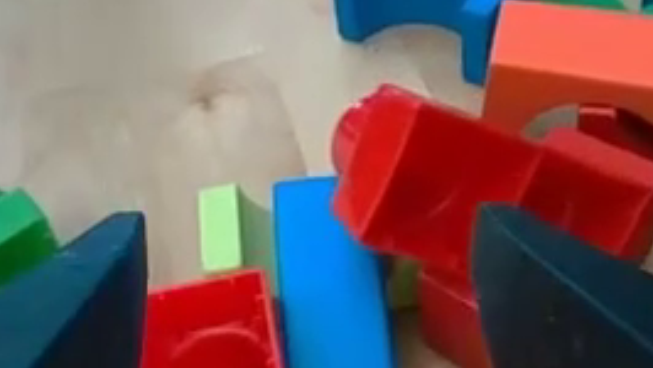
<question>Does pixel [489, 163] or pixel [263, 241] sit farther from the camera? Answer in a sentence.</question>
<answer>That would be pixel [263, 241].</answer>
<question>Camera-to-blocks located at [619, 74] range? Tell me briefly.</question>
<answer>Estimated at 8.1 inches.</answer>
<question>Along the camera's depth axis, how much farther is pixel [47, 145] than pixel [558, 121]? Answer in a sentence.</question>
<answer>Depth difference is 2.1 inches.</answer>
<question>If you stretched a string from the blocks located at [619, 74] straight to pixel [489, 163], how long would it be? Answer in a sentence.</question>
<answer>I'd say 2.4 inches.</answer>
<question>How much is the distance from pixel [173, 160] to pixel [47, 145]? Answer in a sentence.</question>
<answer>It's about 2.0 inches.</answer>
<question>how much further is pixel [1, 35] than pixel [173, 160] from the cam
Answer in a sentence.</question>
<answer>My estimate is 2.6 inches.</answer>
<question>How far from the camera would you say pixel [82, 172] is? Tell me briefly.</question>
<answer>Roughly 10.3 inches from the viewpoint.</answer>
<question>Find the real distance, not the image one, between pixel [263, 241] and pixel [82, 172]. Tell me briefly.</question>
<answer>~3.5 inches</answer>
